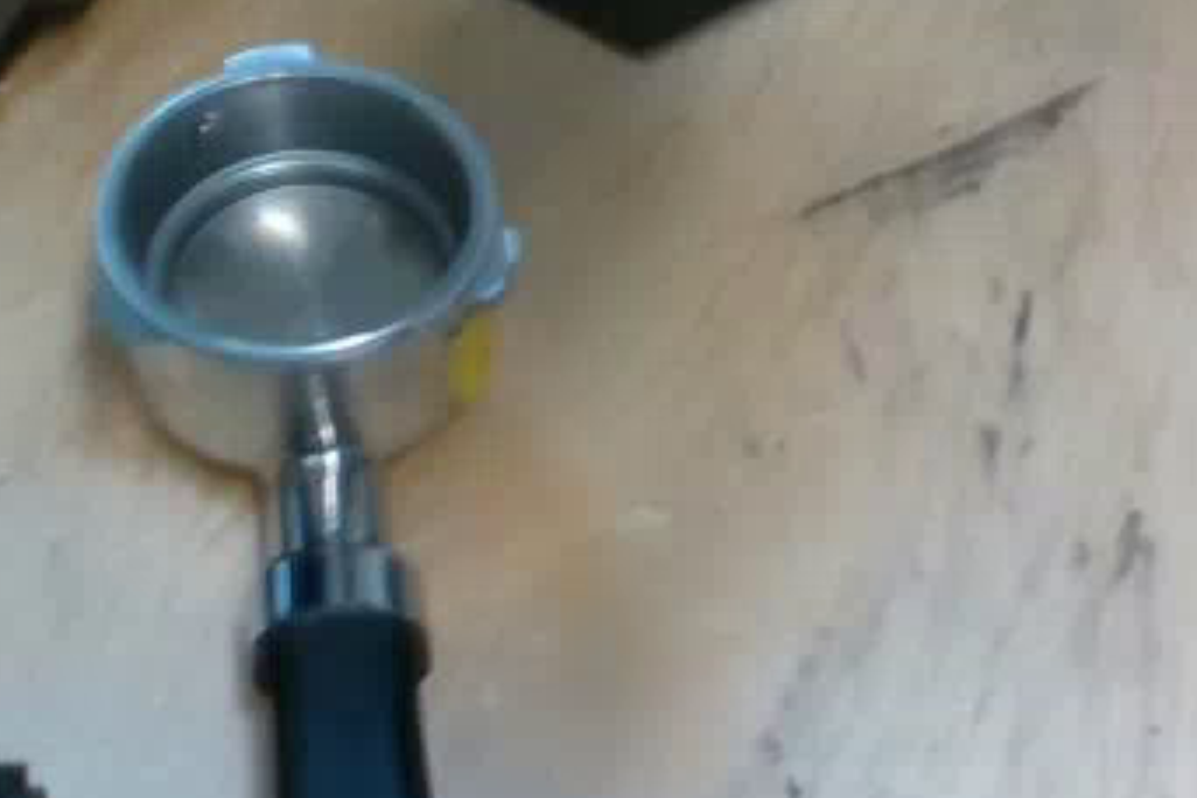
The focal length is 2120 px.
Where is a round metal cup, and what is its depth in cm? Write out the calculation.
Location: (302, 236)
Opposite edges: (229, 460), (359, 68)
Size in pixels = √((359 − 229)² + (460 − 68)²) = 413 px
Real size ≈ 6.5 cm
Depth = focal length × real size / size in pixels = 2120 × 6.5 / 413 = 33.4 cm
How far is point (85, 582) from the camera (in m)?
0.33
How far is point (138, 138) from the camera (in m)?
0.32
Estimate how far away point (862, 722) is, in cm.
33.1
